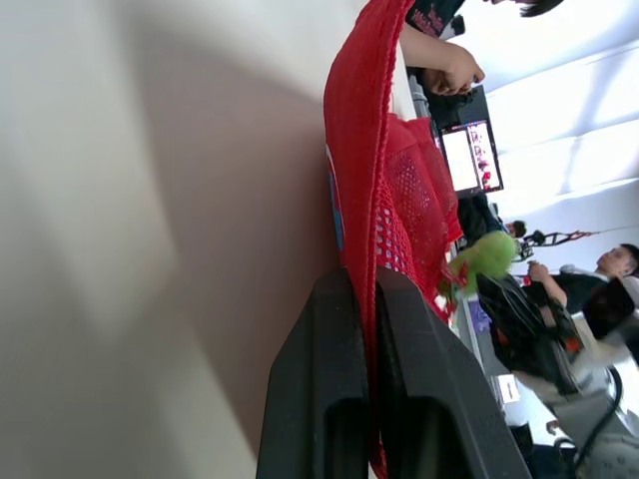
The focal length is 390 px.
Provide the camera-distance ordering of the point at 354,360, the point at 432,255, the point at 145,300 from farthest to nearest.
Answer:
the point at 432,255
the point at 145,300
the point at 354,360

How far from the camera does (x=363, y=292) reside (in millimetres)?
72

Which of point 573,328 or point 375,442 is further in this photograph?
point 573,328

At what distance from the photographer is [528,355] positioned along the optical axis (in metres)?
0.311

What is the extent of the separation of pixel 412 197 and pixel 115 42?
180 mm

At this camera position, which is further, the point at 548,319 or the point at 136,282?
the point at 548,319

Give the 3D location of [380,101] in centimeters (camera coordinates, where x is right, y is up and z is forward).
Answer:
(1.0, 2.5, 6.9)

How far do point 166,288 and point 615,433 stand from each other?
40.5 centimetres

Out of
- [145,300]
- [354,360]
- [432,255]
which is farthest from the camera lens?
[432,255]

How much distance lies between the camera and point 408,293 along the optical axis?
7.2 centimetres

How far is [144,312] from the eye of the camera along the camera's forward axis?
80 mm

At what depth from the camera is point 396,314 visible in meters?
0.067

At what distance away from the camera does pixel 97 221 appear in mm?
76

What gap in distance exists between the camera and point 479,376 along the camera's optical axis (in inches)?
2.39

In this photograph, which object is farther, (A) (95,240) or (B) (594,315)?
(B) (594,315)

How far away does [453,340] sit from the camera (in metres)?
0.064

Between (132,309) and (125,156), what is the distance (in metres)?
0.034

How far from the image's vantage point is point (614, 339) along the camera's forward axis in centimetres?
30.6

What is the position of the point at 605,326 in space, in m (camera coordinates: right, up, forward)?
(0.227, -0.068, 0.309)

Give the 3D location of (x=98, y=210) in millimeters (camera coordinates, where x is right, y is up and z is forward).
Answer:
(-44, 6, 77)
